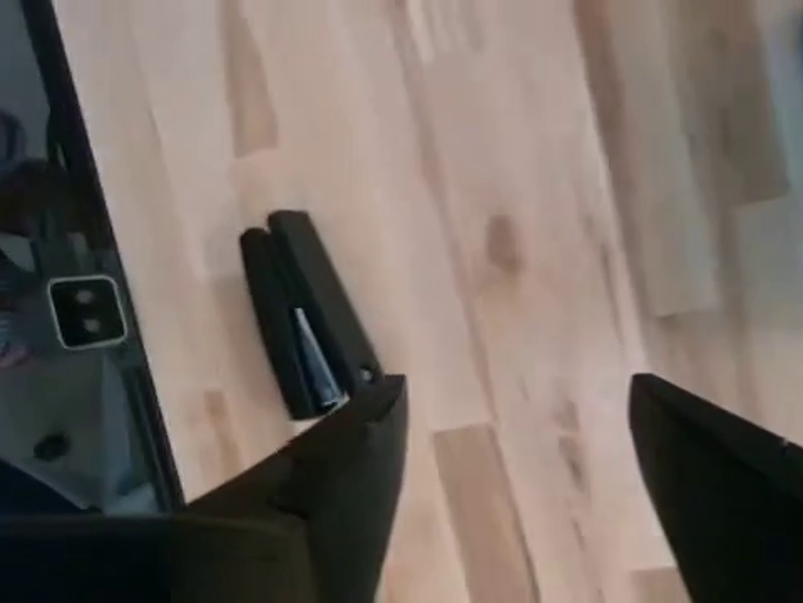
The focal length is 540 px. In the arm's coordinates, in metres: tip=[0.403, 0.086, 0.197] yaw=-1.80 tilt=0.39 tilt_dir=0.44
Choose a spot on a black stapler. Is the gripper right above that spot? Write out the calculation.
Black stapler: at (322, 357)
Spot straight below the gripper: (582, 314)
Gap right in the picture ≈ -0.143 m
Gap up in the picture ≈ -0.025 m
Picture right, in the arm's axes = (cos(yaw), sin(yaw)) = (cos(-1.80), sin(-1.80)) = (-0.227, -0.974)
Picture up, in the arm's axes = (-sin(yaw), cos(yaw)) = (0.974, -0.227)
Move = gap right × picture right + gap up × picture up = -0.143 × (-0.227, -0.974) + (-0.025) × (0.974, -0.227) = (0.008, 0.145) m
Goal = tip + move = (0.403, 0.086) + (0.008, 0.145) = (0.411, 0.231) m
Length of the move = √(0.008² + 0.145²) = 0.145 m
Lined up (within 0.02 m)? 0.145 ≥ 0.02, so no
